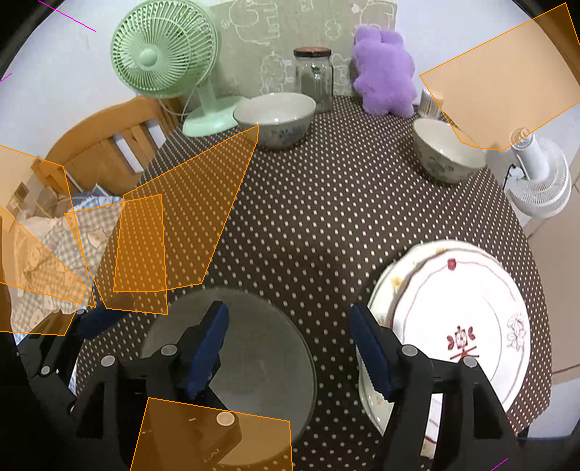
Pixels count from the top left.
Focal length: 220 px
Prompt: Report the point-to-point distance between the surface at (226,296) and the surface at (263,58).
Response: 0.537m

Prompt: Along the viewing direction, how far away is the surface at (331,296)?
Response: 0.216m

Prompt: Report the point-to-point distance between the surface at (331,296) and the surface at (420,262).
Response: 0.093m

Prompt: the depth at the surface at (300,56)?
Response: 0.297m

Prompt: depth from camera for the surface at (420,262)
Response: 0.175m

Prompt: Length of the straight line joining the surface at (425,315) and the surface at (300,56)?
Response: 0.440m

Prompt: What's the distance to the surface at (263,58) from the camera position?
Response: 0.385m

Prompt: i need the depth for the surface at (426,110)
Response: 0.373m

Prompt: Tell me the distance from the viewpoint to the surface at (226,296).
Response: 0.147m

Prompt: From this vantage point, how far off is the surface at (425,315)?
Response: 0.162m

